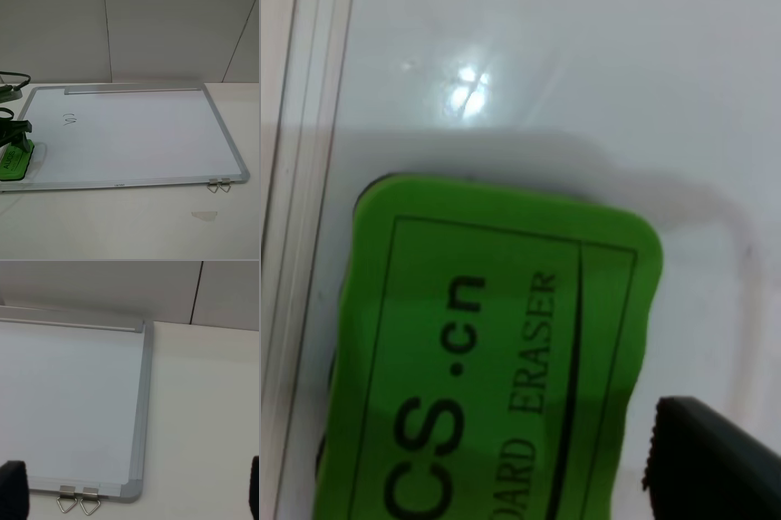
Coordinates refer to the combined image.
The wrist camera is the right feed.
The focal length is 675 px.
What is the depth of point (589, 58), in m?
0.137
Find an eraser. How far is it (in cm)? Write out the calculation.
Location: (503, 362)
Edge pixels: (338, 343), (635, 381)
Span in the image = √((635 − 338)² + (381 − 343)²) = 299 px
Actual span ≈ 5.4 cm
Depth = focal length × actual span / span in the image = 675 × 5.4 / 299 = 12.2 cm
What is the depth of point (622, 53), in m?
0.137
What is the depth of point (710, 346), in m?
0.154
